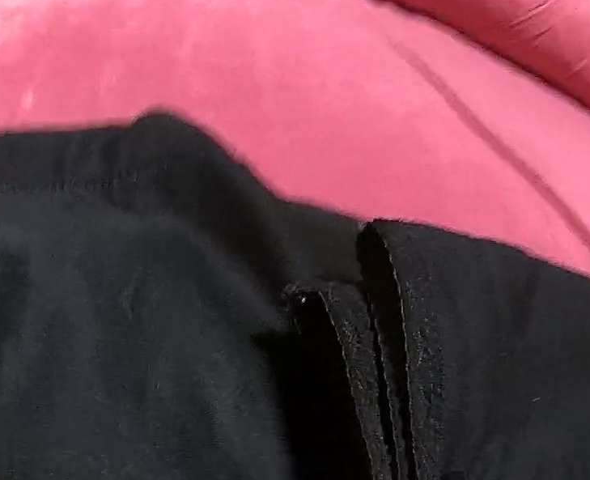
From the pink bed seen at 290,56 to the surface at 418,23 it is 33 centimeters.
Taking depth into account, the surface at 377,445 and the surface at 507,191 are 27 centimeters apart.
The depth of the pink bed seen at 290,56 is 34 centimeters.
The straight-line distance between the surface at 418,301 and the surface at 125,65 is 22 centimeters.
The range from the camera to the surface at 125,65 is 27 centimeters.
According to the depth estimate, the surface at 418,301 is 13 centimeters from the camera.
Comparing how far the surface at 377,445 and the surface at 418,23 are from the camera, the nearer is the surface at 377,445.
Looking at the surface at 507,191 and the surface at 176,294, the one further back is the surface at 507,191.
